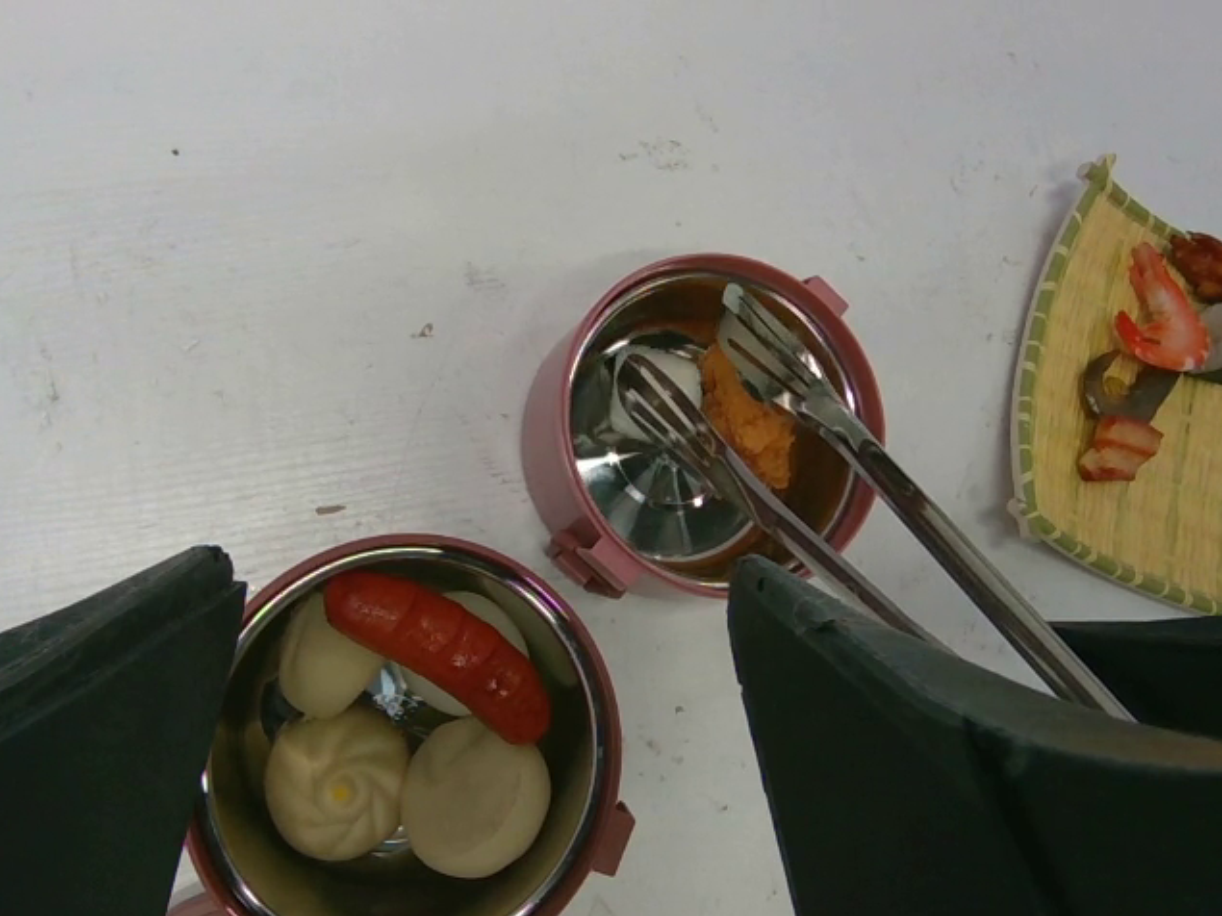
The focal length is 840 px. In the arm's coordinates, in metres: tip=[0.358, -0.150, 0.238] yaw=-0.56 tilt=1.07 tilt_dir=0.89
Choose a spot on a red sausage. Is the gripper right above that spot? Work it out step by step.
Red sausage: pixel (389, 614)
Where the gripper would land: (402, 590)
Offset right in the image ≈ -0.005 m
Offset up in the image ≈ -0.008 m
Image right, in the arm's axes = (cos(yaw), sin(yaw)) = (cos(-0.56), sin(-0.56)) = (0.847, -0.531)
Image up, in the arm's axes = (-sin(yaw), cos(yaw)) = (0.531, 0.847)
Move = offset right × image right + offset up × image up = -0.005 × (0.847, -0.531) + (-0.008) × (0.531, 0.847) = (-0.008, -0.004) m
Target = tip + move = (0.358, -0.150) + (-0.008, -0.004) = (0.350, -0.154) m
Distance to move = √((-0.008)² + (-0.004)²) = 0.009 m
Lined up (within 0.02 m)? 0.009 < 0.02, so yes
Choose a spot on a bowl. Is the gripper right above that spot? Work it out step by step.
Bowl: pixel (264, 880)
Where the gripper would land: (402, 590)
Offset right in the image ≈ -0.042 m
Offset up in the image ≈ -0.096 m
Image right, in the arm's axes = (cos(yaw), sin(yaw)) = (cos(-0.56), sin(-0.56)) = (0.847, -0.531)
Image up, in the arm's axes = (-sin(yaw), cos(yaw)) = (0.531, 0.847)
Move = offset right × image right + offset up × image up = -0.042 × (0.847, -0.531) + (-0.096) × (0.531, 0.847) = (-0.087, -0.059) m
Target = tip + move = (0.358, -0.150) + (-0.087, -0.059) = (0.271, -0.209) m
Distance to move = √((-0.087)² + (-0.059)²) = 0.105 m
Lined up (within 0.02 m)? 0.105 ≥ 0.02, so no
